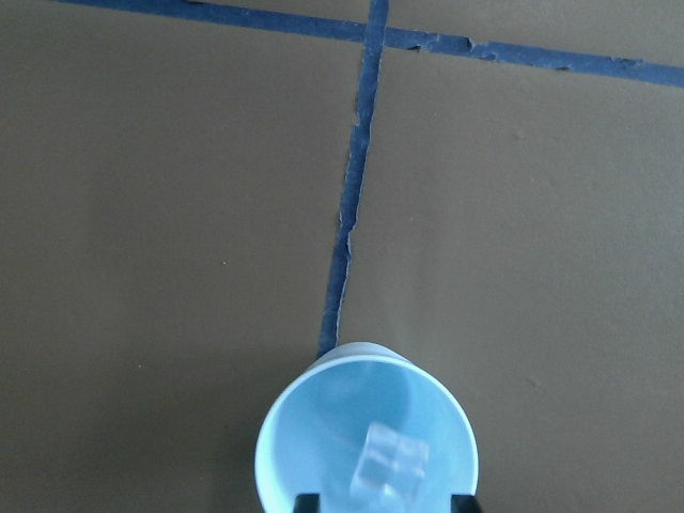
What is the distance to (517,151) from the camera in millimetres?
250

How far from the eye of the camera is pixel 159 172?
25.4 cm

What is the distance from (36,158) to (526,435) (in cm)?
28.9

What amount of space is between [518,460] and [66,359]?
238 mm

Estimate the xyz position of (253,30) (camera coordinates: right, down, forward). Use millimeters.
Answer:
(-46, -115, 253)

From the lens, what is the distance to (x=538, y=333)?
0.251m

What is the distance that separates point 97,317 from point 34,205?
0.219 feet

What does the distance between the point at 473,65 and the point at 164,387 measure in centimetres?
22.8

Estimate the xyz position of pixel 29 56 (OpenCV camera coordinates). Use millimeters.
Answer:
(-163, -103, 255)

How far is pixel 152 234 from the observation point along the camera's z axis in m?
0.255

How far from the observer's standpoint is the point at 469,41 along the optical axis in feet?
0.820

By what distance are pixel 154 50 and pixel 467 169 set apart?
17.2 centimetres

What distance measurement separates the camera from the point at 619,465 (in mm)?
250

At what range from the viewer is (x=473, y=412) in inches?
9.91

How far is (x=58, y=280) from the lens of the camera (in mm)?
256

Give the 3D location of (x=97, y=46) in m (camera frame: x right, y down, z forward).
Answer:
(-0.127, -0.108, 0.254)

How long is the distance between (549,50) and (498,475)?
0.217 m

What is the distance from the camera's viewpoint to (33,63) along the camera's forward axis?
255 millimetres
